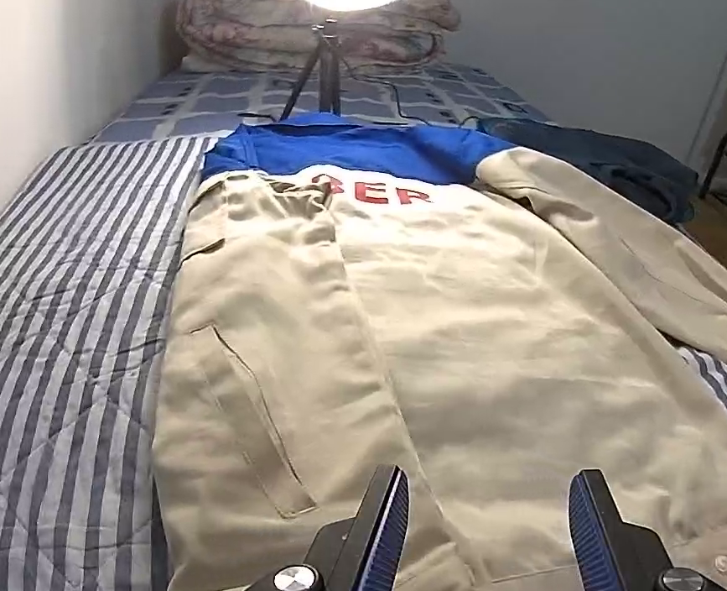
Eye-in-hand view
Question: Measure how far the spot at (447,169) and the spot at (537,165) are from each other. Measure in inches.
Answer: 4.7 in.

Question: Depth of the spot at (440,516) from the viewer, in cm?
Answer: 21.2 cm.

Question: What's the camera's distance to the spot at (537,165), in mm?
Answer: 567 mm.

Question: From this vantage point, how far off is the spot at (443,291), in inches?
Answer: 16.1 in.

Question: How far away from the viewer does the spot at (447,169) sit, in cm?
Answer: 63.8 cm.

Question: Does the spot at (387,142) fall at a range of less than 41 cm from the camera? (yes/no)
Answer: No.

